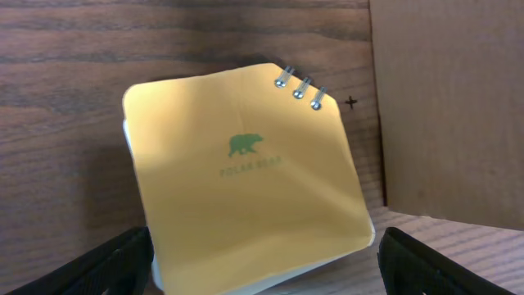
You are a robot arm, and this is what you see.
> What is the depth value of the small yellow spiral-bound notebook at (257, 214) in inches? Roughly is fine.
4
